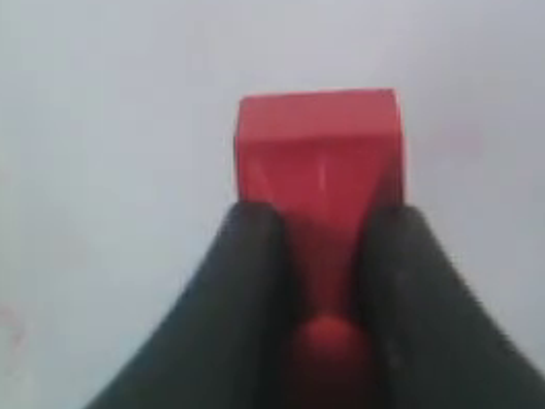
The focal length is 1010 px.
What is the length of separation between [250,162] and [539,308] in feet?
0.283

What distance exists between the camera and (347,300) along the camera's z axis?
10.7 centimetres

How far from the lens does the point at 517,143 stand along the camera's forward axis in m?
0.173

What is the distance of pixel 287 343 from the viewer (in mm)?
101

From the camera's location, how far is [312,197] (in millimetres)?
116

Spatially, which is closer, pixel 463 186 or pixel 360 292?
pixel 360 292

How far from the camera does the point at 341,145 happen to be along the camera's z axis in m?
0.115

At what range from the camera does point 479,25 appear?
16.7 centimetres

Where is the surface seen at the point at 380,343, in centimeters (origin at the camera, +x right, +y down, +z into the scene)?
(1.0, 1.2, 9.5)

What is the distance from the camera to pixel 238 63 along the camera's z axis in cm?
17.2

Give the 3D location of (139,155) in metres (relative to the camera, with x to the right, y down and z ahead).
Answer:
(-0.023, -0.009, 0.179)

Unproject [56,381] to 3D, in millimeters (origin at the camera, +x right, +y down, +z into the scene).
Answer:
(-39, 32, 195)

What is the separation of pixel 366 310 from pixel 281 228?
1.6 centimetres

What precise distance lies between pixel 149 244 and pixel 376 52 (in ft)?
0.174

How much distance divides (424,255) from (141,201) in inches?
3.41

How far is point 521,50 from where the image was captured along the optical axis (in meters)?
0.168

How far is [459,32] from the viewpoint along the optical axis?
0.167 m

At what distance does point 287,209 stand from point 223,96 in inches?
2.44

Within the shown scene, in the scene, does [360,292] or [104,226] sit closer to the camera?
[360,292]

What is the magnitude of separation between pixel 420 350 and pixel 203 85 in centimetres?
9.5

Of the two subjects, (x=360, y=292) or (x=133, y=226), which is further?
(x=133, y=226)
